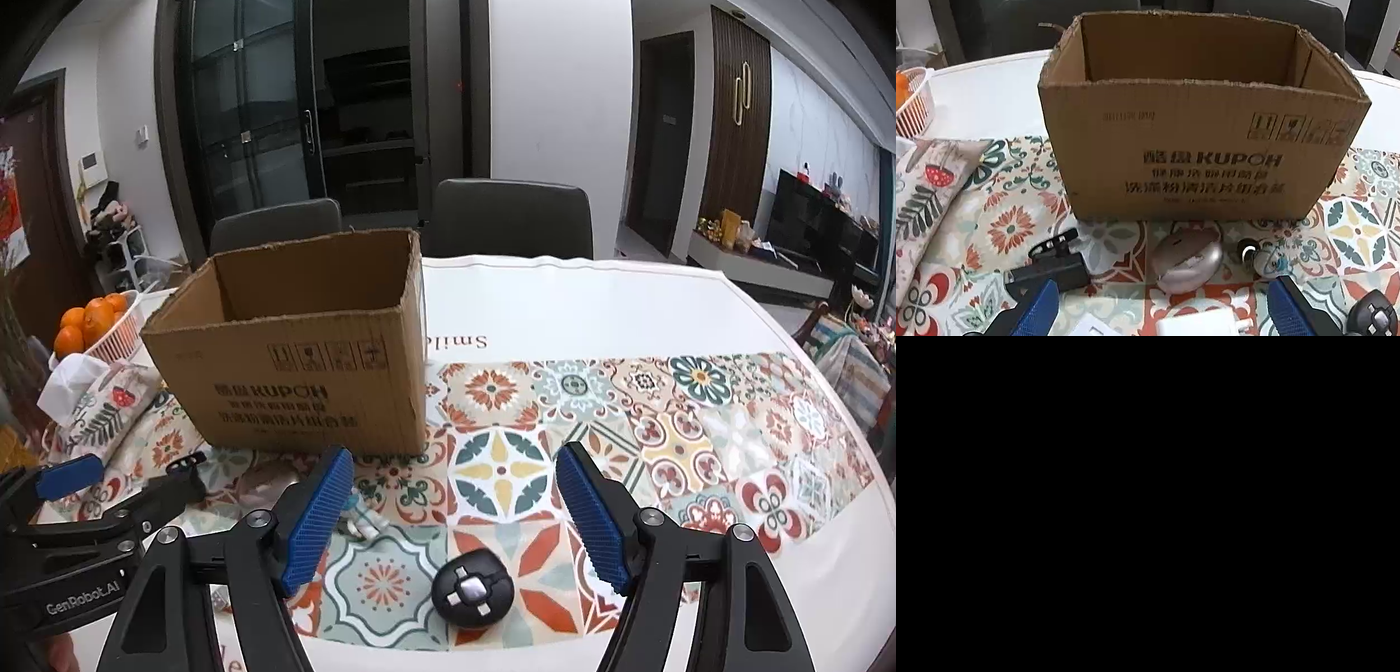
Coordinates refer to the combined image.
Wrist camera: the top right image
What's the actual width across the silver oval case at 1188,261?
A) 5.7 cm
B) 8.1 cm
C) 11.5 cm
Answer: A
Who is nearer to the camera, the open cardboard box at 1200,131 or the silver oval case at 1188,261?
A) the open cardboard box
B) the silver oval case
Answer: A
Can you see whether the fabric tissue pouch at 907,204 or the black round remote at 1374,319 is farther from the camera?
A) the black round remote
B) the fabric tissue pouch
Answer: B
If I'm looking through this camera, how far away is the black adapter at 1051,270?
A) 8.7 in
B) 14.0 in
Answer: A
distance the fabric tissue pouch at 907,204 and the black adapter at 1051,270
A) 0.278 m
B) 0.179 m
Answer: B
